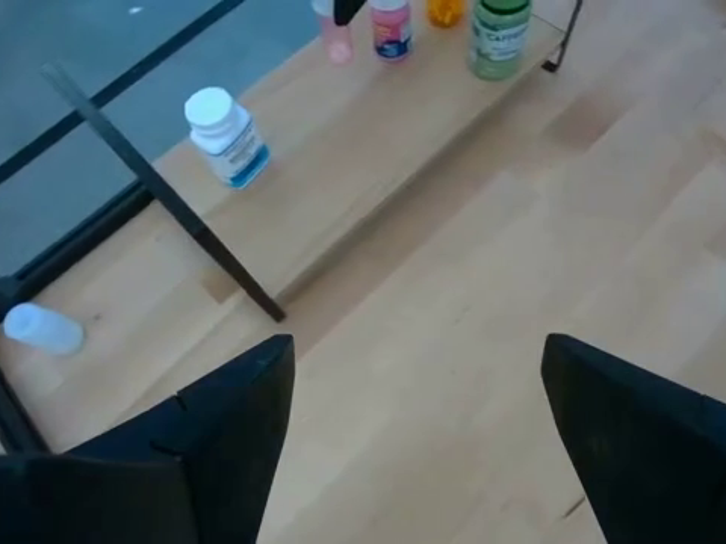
the small bottle near [40, 328] width ... 3.6cm.
the small bottle near [40, 328] depth ... 41.5cm.
